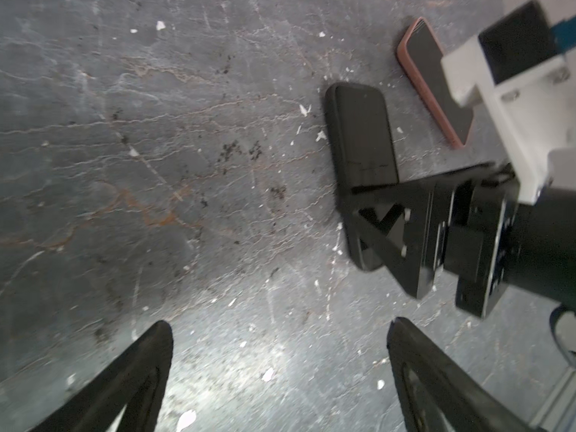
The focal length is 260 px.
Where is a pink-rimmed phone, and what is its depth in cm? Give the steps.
Location: (430, 79)
Edge pixels: (406, 29), (465, 143)
Apparent size = √((465 - 406)² + (143 - 29)²) = 128 px
Real size ≈ 15.1 cm
Distance = focal length × real size / apparent size = 260 × 15.1 / 128 = 30.7 cm
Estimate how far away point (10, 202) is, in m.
0.12
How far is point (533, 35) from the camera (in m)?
0.13
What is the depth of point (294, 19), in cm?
21.6
